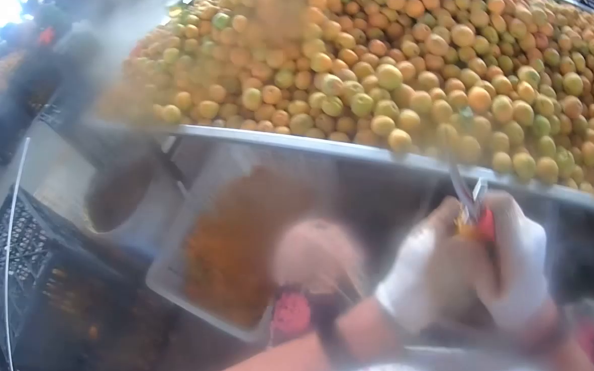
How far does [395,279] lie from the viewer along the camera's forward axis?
0.256 metres

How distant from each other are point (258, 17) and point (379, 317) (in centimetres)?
78.8

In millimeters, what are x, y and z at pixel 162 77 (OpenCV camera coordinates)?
(-379, -307, 782)

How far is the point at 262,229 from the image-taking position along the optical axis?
2.858ft

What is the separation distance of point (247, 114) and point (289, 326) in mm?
472

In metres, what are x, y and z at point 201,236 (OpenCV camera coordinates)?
(-0.270, 0.143, 0.841)

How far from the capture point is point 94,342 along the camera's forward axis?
703mm

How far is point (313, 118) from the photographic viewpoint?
0.633 m

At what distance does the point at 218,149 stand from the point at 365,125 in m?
0.544

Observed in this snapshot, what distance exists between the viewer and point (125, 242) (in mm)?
793

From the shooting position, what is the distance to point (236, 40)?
2.501 ft

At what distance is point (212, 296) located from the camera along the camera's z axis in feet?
2.545

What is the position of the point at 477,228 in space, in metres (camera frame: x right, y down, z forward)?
(0.147, 0.034, 0.220)

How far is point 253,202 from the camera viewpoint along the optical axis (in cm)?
90.4

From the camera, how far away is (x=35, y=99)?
2.161 metres
